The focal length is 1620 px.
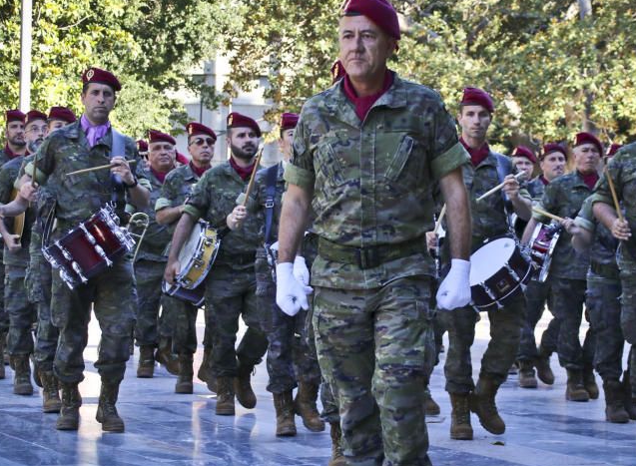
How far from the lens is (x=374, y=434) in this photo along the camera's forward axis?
6603mm

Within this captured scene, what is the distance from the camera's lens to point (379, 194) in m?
6.55

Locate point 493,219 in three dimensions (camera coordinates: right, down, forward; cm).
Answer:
(115, -9, 1060)

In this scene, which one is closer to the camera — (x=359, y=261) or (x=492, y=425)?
(x=359, y=261)

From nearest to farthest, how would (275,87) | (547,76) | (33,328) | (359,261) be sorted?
(359,261) < (33,328) < (547,76) < (275,87)

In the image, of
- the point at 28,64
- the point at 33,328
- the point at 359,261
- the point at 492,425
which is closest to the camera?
the point at 359,261

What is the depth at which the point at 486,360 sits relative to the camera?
34.3 ft

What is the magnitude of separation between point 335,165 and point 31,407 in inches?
222

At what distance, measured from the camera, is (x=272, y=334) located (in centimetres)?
1066

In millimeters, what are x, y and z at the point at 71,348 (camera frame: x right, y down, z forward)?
(-1588, 747, 10509)

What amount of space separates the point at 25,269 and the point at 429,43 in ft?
79.2

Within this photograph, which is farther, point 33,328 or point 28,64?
point 28,64

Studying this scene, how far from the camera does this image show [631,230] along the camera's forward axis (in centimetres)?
997

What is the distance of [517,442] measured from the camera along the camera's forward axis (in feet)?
33.0

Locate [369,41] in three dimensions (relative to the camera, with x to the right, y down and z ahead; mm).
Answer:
(212, -781, 6613)

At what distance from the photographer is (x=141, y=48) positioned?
38204 millimetres

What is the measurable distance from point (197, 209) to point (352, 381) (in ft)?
16.0

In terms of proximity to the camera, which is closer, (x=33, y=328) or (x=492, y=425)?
(x=492, y=425)

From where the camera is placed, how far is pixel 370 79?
662cm

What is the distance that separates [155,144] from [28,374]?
130 inches

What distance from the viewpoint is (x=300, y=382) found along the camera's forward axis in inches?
423

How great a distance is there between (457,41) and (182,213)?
2493 centimetres

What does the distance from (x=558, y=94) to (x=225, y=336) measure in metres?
23.1
